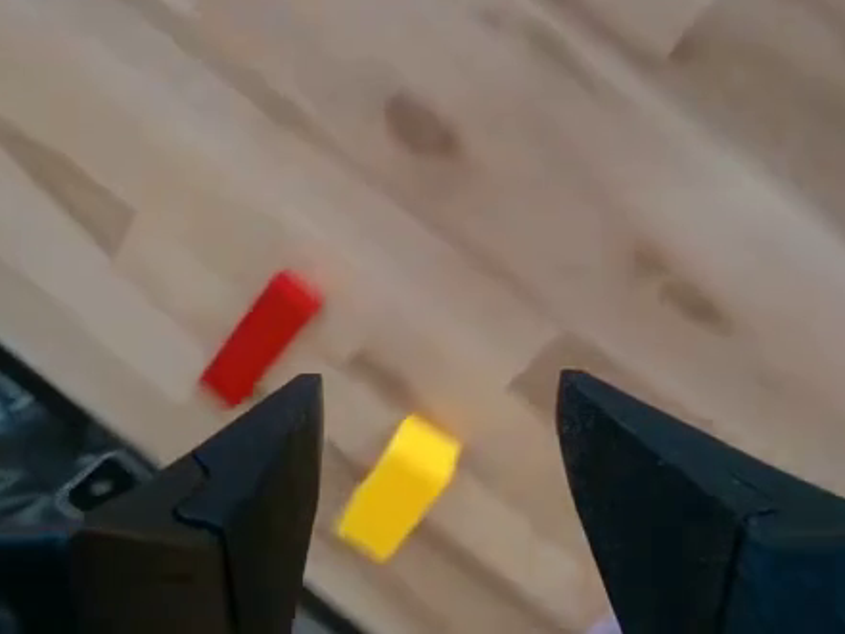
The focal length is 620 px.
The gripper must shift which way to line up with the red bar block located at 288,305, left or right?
left
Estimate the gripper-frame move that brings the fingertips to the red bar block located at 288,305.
left by 2.2 inches / down by 1.9 inches / forward by 6.5 inches
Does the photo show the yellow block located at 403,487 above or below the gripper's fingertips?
below
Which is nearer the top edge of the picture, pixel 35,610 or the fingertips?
the fingertips
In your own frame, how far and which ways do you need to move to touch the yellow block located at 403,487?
left by 0.1 inches / down by 4.9 inches / forward by 5.3 inches
